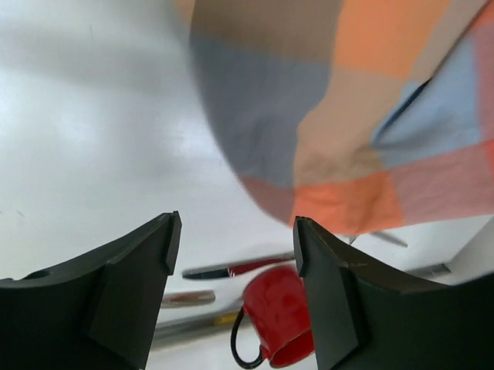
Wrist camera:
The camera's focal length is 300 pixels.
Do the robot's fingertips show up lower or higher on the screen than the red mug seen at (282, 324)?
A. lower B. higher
B.
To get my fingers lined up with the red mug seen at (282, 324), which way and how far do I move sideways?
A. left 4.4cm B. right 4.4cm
B.
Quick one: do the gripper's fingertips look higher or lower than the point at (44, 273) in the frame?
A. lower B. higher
B.
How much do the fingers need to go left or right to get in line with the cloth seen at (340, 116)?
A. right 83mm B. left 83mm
A.
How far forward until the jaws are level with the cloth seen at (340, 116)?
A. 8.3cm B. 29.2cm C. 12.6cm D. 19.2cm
C.
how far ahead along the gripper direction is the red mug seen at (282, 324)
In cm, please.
1.2cm
